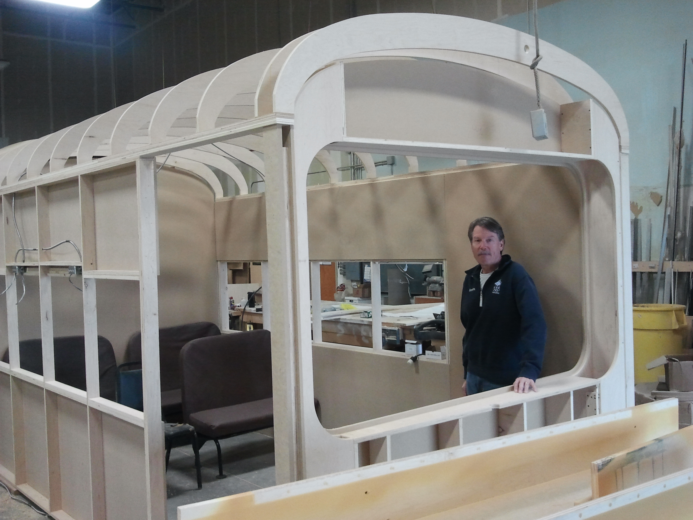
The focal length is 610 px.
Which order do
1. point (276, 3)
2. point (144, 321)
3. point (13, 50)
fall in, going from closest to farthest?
1. point (144, 321)
2. point (276, 3)
3. point (13, 50)

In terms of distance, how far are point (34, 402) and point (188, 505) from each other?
3362 mm

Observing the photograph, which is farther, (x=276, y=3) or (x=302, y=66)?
(x=276, y=3)

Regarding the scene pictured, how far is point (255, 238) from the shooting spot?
6.15 m

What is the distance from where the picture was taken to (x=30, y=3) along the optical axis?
12.3 meters

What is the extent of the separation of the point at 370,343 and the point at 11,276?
3.44m

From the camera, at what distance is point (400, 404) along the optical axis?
4.95 metres

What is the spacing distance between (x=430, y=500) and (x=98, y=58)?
49.0 feet

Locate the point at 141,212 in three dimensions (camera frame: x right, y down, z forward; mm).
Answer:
(-1012, -234, 3025)

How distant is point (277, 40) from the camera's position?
1016cm

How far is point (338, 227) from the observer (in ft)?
17.7

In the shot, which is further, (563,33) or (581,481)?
(563,33)

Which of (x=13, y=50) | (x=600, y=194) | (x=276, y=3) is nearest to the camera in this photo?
(x=600, y=194)

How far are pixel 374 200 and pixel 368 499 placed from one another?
329cm

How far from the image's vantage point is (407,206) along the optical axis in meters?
4.77

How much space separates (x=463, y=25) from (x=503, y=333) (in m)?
1.81

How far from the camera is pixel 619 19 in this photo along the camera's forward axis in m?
6.18

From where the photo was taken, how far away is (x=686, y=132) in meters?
5.85

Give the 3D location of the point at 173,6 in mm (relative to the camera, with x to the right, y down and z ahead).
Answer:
(-3596, -5264, 12758)

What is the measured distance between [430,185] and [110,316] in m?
3.31

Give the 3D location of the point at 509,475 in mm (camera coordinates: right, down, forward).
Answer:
(635, 841, 2393)

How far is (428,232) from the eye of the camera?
4.63 meters

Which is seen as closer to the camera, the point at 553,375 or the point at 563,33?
the point at 553,375
